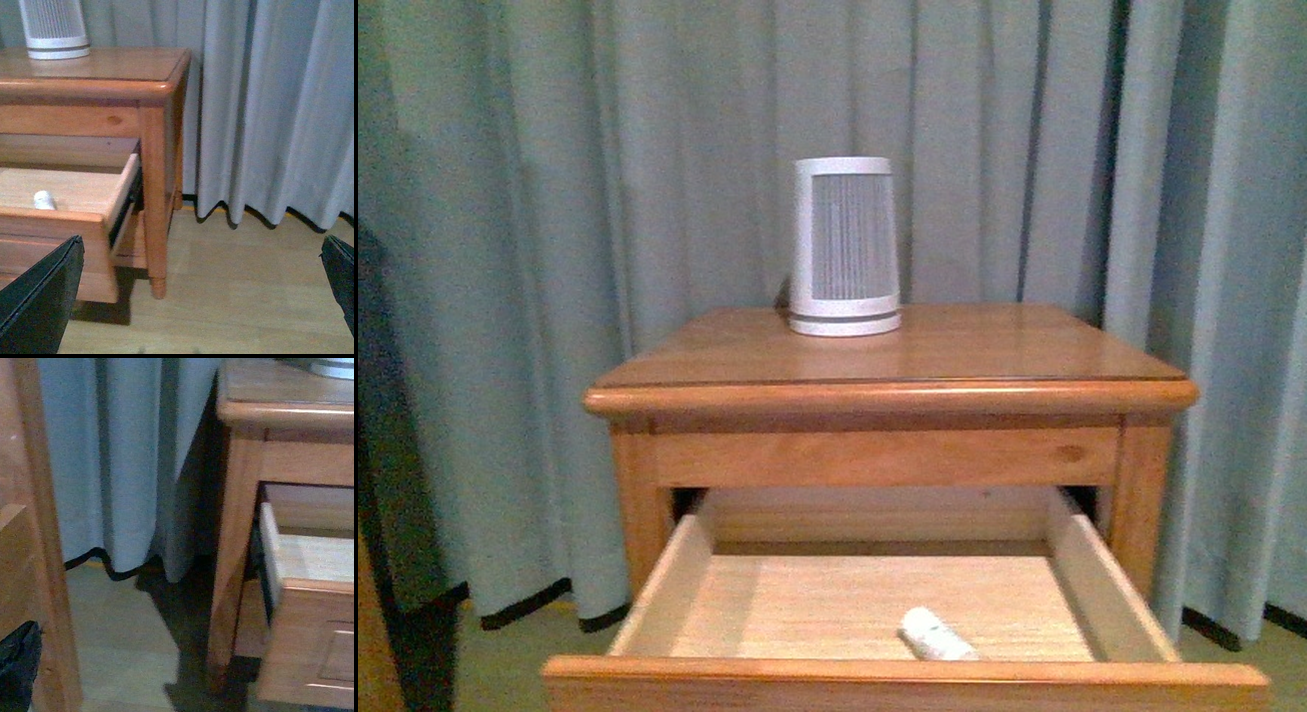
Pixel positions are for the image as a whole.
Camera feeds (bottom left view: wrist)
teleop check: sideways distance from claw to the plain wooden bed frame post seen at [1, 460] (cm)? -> Left 16.9 centimetres.
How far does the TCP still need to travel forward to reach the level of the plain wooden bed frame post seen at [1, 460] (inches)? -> 12.4 inches.
